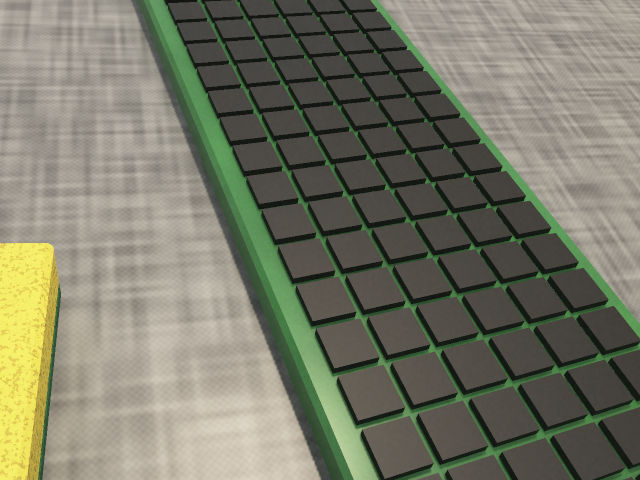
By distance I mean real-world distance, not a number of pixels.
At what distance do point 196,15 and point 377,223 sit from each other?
158 millimetres

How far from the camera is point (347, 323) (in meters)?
0.237

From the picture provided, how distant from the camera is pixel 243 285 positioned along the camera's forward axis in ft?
0.865

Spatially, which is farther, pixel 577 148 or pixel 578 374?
pixel 577 148

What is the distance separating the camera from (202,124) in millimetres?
303

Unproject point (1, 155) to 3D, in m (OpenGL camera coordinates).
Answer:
(-0.130, 0.034, -0.291)

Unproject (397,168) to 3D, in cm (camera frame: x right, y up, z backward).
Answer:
(3.2, 3.0, -29.8)

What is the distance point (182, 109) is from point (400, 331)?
15.3 centimetres

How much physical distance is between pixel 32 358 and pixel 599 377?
17.8 centimetres

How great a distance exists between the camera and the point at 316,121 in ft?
1.021

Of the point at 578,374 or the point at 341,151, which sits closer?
the point at 578,374

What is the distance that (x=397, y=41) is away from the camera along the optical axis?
36.9 centimetres

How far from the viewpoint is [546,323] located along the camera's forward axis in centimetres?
25.1

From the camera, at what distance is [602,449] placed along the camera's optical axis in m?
0.219

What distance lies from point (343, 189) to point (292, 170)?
0.022 metres

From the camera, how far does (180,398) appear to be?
0.747 feet

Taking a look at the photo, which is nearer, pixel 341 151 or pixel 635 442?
pixel 635 442
